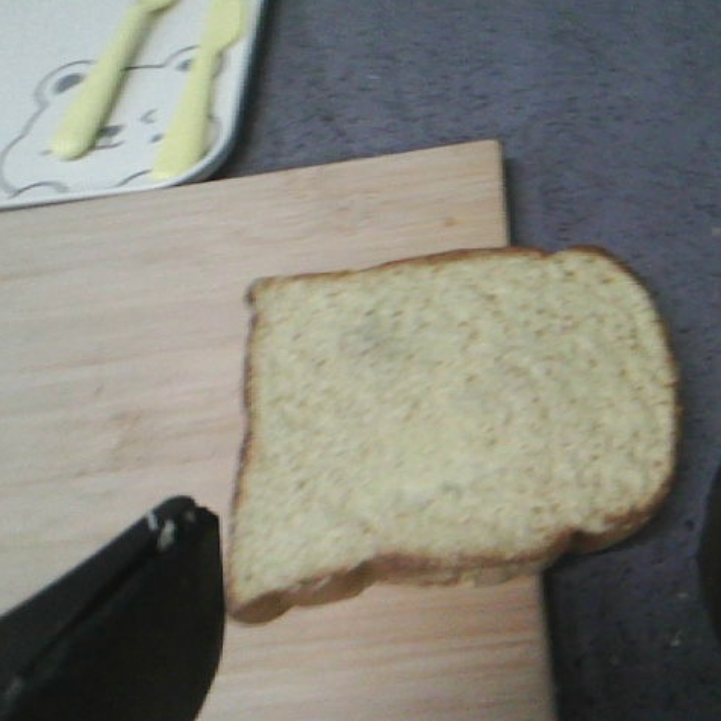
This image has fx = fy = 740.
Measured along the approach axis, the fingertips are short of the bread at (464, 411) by 11.7cm.
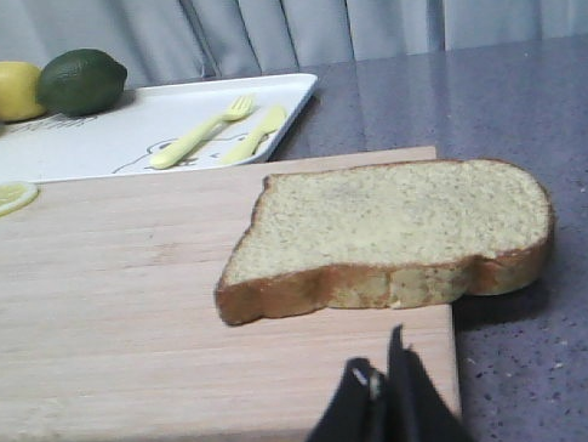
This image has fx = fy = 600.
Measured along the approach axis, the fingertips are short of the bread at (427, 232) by 14.1cm.
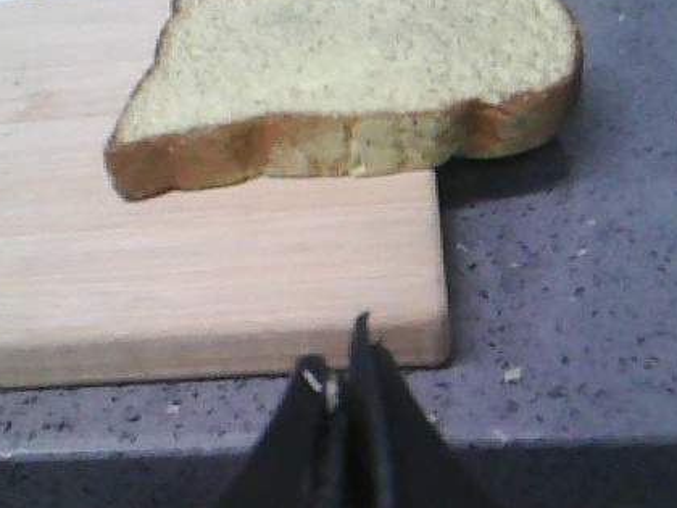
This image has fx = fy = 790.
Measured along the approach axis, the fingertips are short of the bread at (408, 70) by 14.1cm.
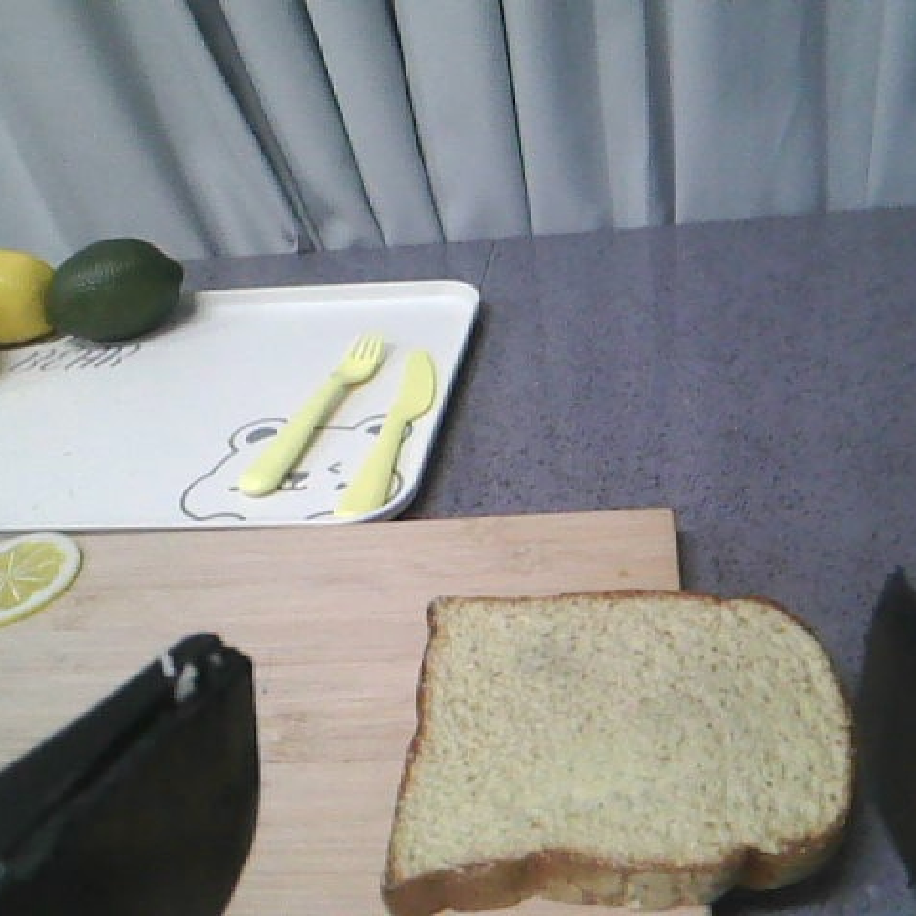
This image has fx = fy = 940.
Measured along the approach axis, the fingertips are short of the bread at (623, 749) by 14.6cm.
